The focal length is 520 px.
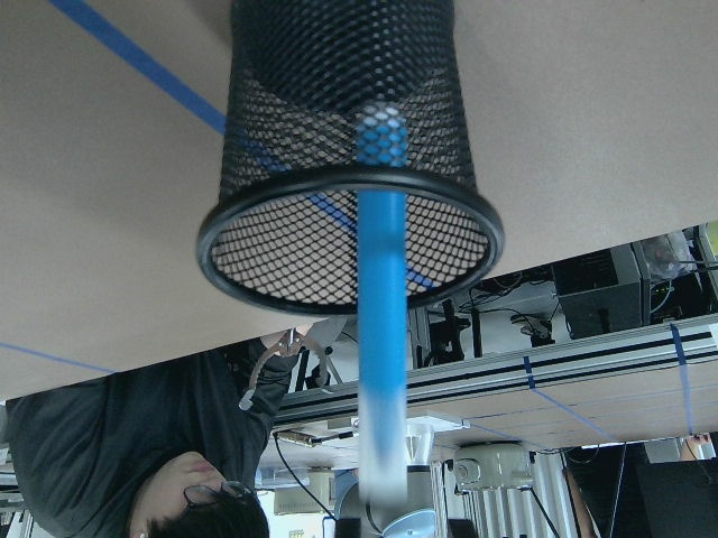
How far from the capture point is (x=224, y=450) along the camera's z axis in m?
1.04

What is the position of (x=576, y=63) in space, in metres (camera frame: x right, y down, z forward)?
(0.092, -0.087, 0.220)

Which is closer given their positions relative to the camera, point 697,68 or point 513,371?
point 697,68

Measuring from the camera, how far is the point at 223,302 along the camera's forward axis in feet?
1.46

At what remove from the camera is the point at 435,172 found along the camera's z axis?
0.445 ft

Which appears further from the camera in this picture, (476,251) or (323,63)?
(476,251)

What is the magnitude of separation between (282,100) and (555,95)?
15.2 cm

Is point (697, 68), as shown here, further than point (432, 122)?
Yes

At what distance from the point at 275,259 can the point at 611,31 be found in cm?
16.1

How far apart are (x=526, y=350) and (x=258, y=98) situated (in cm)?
96.2

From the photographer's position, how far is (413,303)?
0.650ft

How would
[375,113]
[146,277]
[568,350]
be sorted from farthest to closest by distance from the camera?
[568,350] → [146,277] → [375,113]

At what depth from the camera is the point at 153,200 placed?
0.978ft

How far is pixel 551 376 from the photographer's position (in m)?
0.98

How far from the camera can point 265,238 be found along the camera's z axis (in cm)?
18.2

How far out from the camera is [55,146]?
0.25m

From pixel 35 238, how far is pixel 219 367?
0.80 metres

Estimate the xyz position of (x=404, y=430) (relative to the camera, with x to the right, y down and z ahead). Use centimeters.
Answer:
(1.5, 5.3, 16.7)

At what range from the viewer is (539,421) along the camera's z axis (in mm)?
1390

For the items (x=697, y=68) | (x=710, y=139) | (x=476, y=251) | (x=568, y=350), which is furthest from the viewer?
(x=568, y=350)

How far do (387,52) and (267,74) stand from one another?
1.36 inches

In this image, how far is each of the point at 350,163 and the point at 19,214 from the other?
267mm

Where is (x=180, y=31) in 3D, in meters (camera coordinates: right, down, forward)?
(-0.068, -0.090, 0.197)
